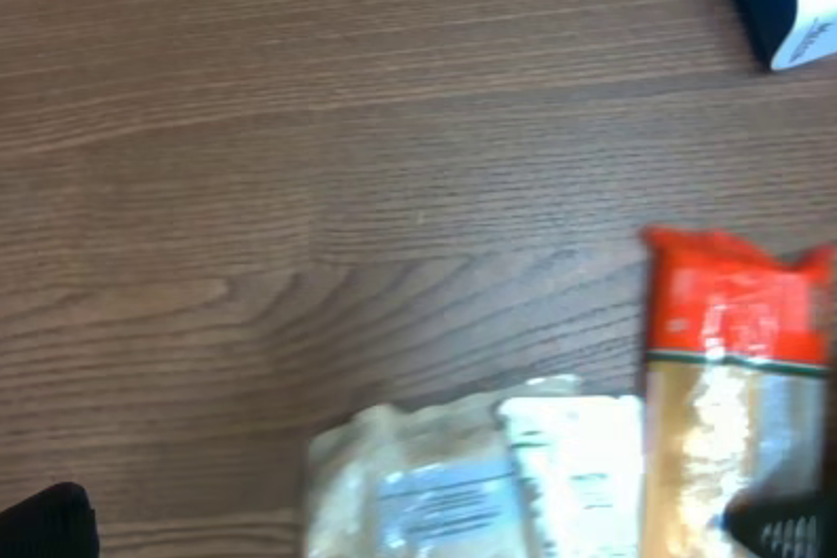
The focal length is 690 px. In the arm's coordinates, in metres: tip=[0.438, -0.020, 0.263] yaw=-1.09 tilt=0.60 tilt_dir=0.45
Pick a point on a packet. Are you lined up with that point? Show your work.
Packet: pixel (736, 328)
Where the gripper would land if lowered straight down: (435, 420)
Error right in the image ≈ 0.150 m
Error up in the image ≈ 0.047 m
Image right, in the arm's axes = (cos(yaw), sin(yaw)) = (cos(-1.09), sin(-1.09)) = (0.462, -0.887)
Image up, in the arm's axes = (-sin(yaw), cos(yaw)) = (0.887, 0.462)
Move = error right * image right + error up * image up = 0.150 * (0.462, -0.887) + 0.047 * (0.887, 0.462) = (0.111, -0.111) m
New position = tip + move = (0.438, -0.020) + (0.111, -0.111) = (0.549, -0.131) m
Distance to move = sqrt(0.111^2 + (-0.111)^2) = 0.157 m
Lined up (within 0.02 m)? 0.157 >= 0.02, so no
